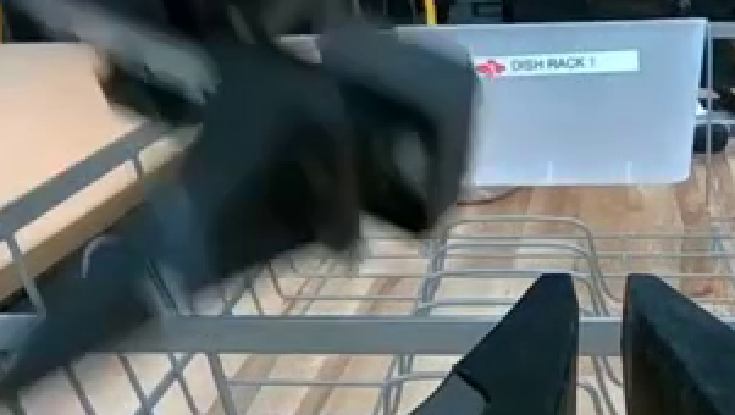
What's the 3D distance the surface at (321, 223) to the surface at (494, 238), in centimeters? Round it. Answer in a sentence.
Between the surface at (321, 223) and the surface at (494, 238), the distance is 37 cm.
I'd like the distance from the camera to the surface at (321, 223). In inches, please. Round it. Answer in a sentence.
Seen from the camera, the surface at (321, 223) lies at a depth of 7 in.
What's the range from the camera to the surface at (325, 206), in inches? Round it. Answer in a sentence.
The surface at (325, 206) appears at a camera distance of 7 in.
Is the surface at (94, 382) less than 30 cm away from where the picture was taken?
no
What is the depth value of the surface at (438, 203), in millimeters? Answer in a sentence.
The range from the camera to the surface at (438, 203) is 182 mm.
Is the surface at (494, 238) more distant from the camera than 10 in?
yes
